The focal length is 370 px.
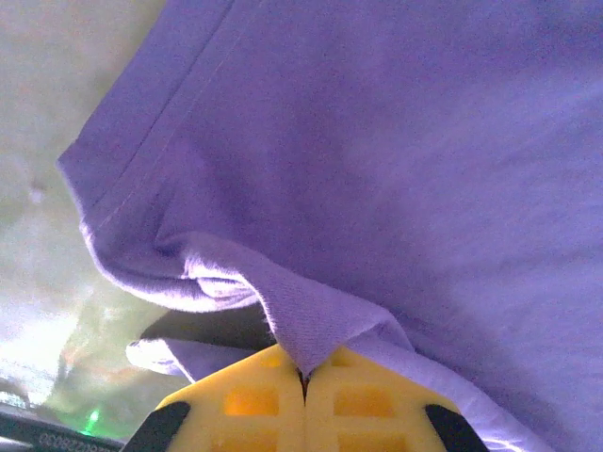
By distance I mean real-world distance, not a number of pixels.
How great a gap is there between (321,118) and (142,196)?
65 mm

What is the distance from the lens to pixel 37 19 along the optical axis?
3.95 inches

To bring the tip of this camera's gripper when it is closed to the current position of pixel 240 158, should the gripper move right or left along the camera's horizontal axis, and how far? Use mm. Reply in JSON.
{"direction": "left", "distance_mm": 22}

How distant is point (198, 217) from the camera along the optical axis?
0.133 metres

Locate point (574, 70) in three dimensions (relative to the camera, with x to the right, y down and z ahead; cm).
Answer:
(7.9, -4.5, 10.6)

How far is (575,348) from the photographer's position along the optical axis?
0.182 metres

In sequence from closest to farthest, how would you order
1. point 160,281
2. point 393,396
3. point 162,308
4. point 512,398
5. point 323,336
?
point 393,396, point 323,336, point 160,281, point 162,308, point 512,398

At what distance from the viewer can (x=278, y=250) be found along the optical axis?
5.69 inches

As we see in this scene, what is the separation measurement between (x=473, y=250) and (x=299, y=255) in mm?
69

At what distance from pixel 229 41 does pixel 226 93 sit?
0.048 feet

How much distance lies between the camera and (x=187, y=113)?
0.115 meters

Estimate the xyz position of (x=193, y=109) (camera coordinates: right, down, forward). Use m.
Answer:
(-0.033, -0.036, 0.114)

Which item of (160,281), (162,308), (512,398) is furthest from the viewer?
(512,398)

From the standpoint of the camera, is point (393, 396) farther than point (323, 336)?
No

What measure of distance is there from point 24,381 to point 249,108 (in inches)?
8.18

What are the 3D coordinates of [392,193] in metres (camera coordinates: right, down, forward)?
(0.032, -0.011, 0.131)

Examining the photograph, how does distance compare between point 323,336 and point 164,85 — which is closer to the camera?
point 323,336

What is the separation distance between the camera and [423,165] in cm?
12.5

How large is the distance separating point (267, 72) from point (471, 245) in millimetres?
100

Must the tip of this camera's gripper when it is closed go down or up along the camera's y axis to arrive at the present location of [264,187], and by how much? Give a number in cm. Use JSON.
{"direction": "up", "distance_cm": 4.3}

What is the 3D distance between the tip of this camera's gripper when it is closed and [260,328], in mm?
85

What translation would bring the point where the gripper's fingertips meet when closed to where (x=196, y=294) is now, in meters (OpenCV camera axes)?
(-0.040, -0.004, 0.041)

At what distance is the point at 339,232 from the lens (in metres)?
0.142

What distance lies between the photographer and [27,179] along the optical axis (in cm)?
12.9

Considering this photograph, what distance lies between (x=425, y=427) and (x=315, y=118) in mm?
89

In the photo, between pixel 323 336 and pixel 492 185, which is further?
pixel 492 185

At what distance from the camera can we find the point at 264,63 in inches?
4.19
